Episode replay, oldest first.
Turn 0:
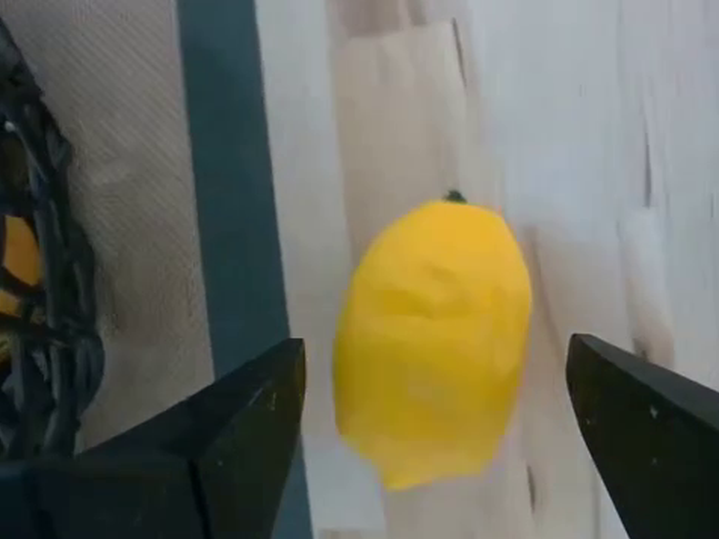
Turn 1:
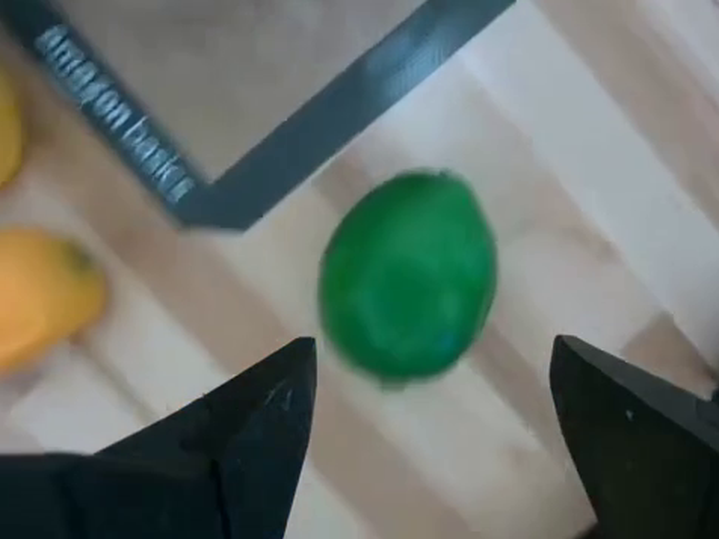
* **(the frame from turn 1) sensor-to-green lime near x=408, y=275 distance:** 17.8 cm
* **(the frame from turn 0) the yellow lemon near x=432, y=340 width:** 4.2 cm
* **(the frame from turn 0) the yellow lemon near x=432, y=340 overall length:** 6.5 cm
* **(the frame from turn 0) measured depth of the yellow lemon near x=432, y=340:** 10.3 cm
